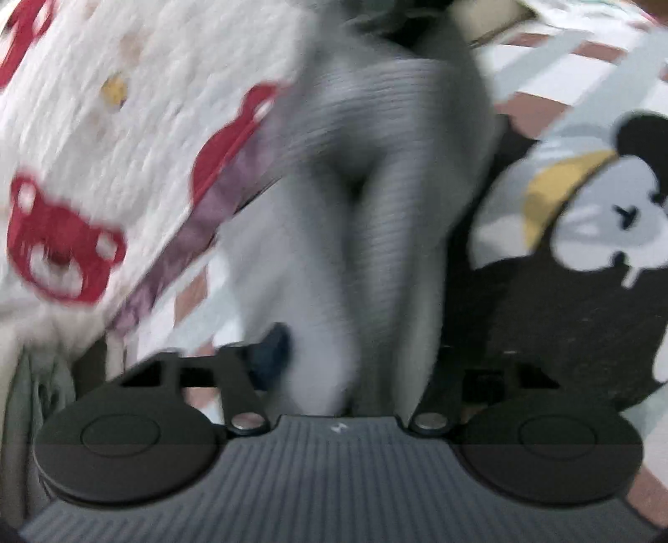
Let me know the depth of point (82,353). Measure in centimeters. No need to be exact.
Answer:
The camera is 30 centimeters from point (82,353).
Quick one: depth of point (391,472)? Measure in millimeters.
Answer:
Its depth is about 44 millimeters.
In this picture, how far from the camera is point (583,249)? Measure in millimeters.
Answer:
It's roughly 142 millimeters from the lens.
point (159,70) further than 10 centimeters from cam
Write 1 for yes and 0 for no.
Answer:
1
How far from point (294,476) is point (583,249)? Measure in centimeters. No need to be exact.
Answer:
19 centimeters
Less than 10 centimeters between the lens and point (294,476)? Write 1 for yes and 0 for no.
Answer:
1
